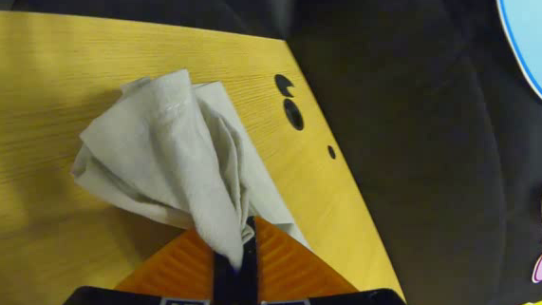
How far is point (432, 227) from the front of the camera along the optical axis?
0.418 m

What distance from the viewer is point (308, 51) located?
41.3cm

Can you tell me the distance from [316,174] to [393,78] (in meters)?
0.171

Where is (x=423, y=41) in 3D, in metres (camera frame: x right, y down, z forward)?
(0.187, -0.137, 0.307)

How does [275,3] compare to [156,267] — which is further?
[275,3]

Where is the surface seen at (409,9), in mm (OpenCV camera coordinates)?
(170, -177, 294)

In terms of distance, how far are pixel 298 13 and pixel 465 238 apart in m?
0.461

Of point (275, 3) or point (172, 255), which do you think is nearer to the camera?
point (172, 255)

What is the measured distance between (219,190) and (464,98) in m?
0.324

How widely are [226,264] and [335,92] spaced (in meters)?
0.371

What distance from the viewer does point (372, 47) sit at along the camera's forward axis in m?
0.353

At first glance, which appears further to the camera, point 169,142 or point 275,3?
point 275,3

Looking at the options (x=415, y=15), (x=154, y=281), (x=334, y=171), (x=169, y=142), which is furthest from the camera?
(x=334, y=171)

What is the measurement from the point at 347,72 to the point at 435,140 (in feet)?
0.528

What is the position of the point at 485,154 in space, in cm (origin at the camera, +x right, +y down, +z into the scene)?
(27.5, 2.2, 32.3)

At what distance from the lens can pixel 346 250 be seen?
0.399 m

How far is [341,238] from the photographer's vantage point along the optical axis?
0.392 m

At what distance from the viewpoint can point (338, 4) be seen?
343mm

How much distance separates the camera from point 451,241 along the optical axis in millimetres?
398

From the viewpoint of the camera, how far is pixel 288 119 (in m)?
0.385

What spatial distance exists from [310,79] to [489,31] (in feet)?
0.877

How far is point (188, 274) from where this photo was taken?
0.094m

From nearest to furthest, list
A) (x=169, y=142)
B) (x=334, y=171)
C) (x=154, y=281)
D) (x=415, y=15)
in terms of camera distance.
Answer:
(x=154, y=281) → (x=169, y=142) → (x=415, y=15) → (x=334, y=171)
